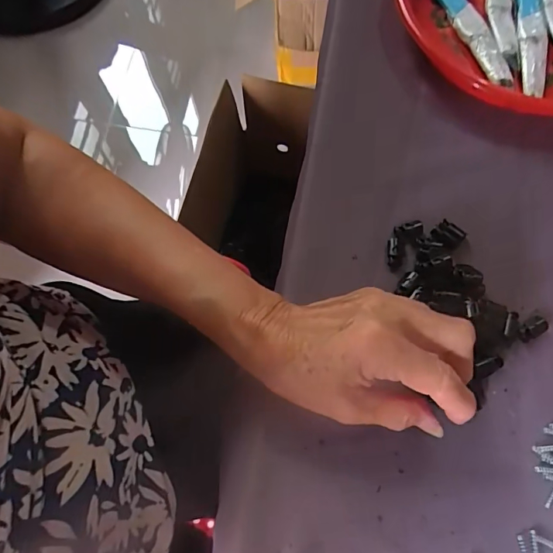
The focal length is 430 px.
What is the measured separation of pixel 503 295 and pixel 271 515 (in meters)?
0.21

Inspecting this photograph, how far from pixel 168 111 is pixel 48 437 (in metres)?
2.38

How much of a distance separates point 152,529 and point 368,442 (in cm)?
17.0

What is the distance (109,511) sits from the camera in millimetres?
288

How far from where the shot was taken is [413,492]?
10.08 inches

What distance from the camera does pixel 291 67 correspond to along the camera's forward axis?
95.3cm

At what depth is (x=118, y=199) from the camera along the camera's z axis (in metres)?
0.30

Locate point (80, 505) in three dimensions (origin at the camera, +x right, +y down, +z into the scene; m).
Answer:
(-0.117, 0.139, 0.269)

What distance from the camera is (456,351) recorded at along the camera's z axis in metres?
0.22

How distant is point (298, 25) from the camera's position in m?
0.92

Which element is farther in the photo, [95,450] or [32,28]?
[32,28]

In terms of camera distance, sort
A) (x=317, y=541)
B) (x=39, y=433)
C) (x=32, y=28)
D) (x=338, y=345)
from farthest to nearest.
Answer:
(x=32, y=28), (x=39, y=433), (x=317, y=541), (x=338, y=345)

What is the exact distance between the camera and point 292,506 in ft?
0.84

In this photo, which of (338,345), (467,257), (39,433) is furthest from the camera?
(467,257)

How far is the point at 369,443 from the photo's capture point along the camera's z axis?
266mm

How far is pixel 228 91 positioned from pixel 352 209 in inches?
18.13

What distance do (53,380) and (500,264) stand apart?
32.2cm

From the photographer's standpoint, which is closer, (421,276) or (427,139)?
(421,276)

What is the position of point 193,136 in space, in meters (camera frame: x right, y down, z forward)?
(-0.431, -0.743, 2.391)

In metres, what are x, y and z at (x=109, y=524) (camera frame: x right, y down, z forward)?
(-0.106, 0.161, 0.286)

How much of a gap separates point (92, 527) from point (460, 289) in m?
0.28

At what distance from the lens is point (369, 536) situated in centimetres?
24.8
